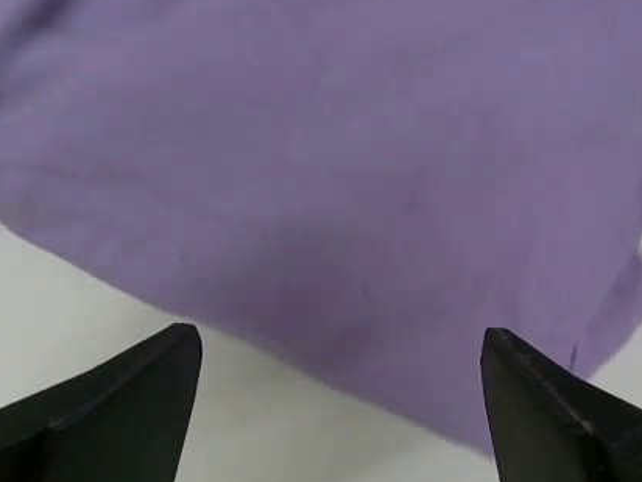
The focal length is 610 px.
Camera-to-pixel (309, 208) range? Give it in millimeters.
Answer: ~271 millimetres
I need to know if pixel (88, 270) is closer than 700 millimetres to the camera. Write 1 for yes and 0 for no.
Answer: 1
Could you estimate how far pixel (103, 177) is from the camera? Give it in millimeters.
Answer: ~263 millimetres
